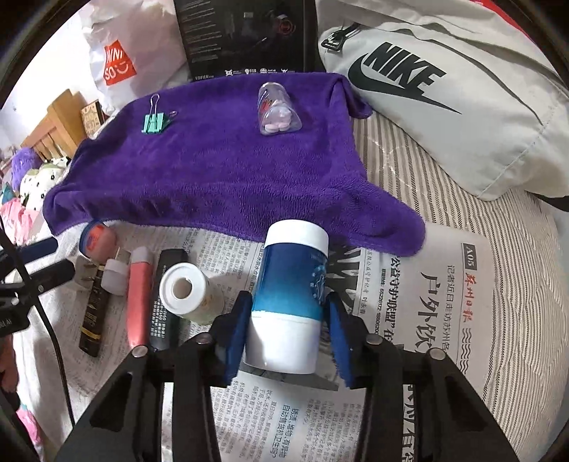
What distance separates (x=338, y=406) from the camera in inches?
3.71

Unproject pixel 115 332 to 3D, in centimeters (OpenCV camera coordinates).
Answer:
(-12.9, 6.8, 11.4)

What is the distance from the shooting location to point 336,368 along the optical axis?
0.347ft

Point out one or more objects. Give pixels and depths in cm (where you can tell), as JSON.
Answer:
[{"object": "black-and-gold tube", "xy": [93, 313]}, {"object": "white roll-shaped bottle", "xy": [185, 293], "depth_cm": 10.7}]

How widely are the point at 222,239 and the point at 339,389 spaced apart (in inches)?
4.77

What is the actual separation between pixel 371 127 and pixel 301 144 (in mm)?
95

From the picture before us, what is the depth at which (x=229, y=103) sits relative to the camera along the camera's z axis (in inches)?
9.23

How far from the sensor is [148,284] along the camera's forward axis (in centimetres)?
12.5

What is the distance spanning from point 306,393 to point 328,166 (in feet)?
0.529

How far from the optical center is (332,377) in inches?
4.07

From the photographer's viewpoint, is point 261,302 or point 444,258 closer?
point 261,302

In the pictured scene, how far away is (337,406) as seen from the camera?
0.094 meters

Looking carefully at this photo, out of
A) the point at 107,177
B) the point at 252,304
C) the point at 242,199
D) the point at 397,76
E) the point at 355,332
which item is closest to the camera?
the point at 355,332

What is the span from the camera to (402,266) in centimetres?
13.0

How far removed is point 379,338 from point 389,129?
22.9 centimetres

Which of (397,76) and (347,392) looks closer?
(347,392)

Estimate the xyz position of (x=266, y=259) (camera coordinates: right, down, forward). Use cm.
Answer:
(-1.1, 0.9, 10.7)

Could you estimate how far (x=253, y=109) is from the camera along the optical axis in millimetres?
222
